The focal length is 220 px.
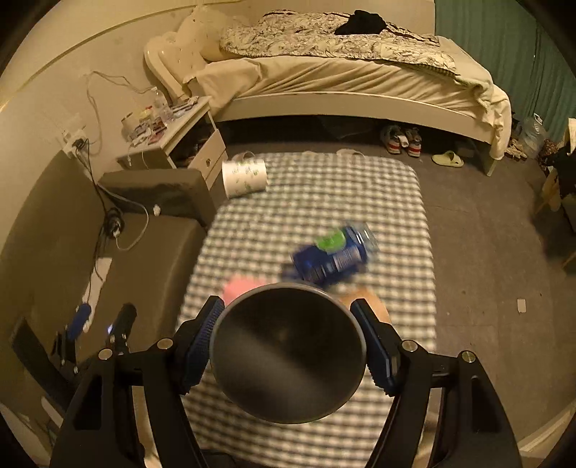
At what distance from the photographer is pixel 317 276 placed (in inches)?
10.62

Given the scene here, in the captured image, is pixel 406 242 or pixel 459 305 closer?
pixel 406 242

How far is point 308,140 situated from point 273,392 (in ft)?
4.698

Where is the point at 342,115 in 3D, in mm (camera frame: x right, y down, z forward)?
(283, -661, 1002)

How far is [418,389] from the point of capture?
0.049 metres

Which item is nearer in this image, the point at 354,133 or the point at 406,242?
the point at 406,242

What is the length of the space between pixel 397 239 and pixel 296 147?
1.139 m

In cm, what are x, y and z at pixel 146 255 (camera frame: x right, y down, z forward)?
(-48.7, 4.6, 65.2)

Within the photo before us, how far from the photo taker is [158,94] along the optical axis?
2.317 ft

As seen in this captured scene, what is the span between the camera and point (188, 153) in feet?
3.677

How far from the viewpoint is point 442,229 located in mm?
866

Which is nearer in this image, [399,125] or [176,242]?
[176,242]

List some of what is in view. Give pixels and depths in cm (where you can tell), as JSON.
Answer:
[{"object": "grey cup", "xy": [288, 356]}, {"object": "white paper cup", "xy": [245, 178], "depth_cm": 38.8}, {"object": "checkered table", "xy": [396, 202], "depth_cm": 37.0}, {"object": "blue bottle", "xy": [331, 252], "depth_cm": 27.2}]

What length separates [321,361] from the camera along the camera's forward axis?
10.7 centimetres

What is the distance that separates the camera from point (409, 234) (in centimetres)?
33.3

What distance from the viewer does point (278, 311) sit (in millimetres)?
118

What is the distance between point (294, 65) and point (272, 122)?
2.163 feet

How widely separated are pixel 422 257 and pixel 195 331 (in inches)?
13.46
